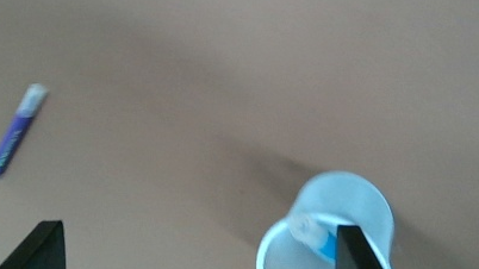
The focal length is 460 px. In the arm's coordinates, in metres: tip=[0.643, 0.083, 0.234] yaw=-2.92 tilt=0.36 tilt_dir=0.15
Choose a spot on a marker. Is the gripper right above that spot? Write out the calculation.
Marker: pixel (35, 95)
Going straight down, the gripper lands at: (319, 114)
Error right in the image ≈ -0.296 m
Error up in the image ≈ 0.003 m
Image right, in the arm's axes = (cos(yaw), sin(yaw)) = (cos(-2.92), sin(-2.92)) = (-0.976, -0.220)
Image up, in the arm's axes = (-sin(yaw), cos(yaw)) = (0.220, -0.976)
Move = error right * image right + error up * image up = -0.296 * (-0.976, -0.220) + 0.003 * (0.220, -0.976) = (0.290, 0.062) m
New position = tip + move = (0.643, 0.083) + (0.290, 0.062) = (0.933, 0.145) m
Length of the move = sqrt(0.290^2 + 0.062^2) = 0.297 m
Lined up (within 0.02 m)? 0.297 >= 0.02, so no
